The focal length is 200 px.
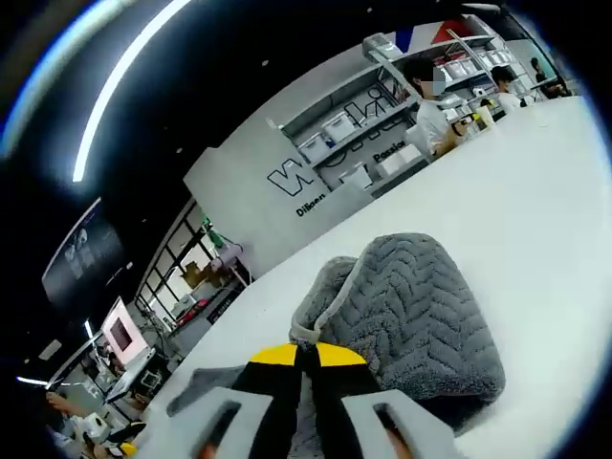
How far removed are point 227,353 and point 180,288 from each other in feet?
16.352

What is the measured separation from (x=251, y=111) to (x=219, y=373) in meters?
3.128

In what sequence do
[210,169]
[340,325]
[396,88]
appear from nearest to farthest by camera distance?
[340,325] → [396,88] → [210,169]

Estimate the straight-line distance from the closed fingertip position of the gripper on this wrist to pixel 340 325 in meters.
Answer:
0.011

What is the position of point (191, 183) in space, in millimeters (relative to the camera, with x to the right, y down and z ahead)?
(-1881, -1030, 2775)

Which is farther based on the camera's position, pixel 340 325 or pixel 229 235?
pixel 229 235

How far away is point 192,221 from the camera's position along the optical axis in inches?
145.62

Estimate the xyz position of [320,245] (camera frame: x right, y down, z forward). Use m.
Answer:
(0.057, -0.006, 0.886)

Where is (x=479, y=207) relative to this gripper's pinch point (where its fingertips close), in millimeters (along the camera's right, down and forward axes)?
(292, -124, 129)

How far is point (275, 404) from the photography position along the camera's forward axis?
54 millimetres

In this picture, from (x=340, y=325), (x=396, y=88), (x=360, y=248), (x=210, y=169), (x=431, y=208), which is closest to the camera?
(x=340, y=325)

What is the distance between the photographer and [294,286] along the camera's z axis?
626 millimetres

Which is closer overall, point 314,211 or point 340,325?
point 340,325

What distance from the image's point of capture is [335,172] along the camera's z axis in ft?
8.194

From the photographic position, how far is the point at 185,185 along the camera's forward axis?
3084mm

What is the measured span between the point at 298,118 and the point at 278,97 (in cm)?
93.3

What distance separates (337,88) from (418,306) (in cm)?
230.4

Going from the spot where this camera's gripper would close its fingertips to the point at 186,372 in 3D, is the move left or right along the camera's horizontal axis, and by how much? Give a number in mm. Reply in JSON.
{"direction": "left", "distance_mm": 426}

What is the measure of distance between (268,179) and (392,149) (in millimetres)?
1742

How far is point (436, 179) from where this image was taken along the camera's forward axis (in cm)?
55.8

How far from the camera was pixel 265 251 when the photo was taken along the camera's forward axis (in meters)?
2.954

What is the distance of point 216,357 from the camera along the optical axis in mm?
484

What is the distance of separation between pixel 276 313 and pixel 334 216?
1029 millimetres

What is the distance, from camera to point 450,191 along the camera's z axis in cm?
39.7

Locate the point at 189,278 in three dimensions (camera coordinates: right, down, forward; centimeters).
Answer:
(-178.2, 48.6, 266.1)

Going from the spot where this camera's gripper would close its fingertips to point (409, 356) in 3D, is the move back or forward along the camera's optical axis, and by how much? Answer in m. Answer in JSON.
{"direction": "back", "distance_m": 0.031}

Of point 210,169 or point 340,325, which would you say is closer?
point 340,325
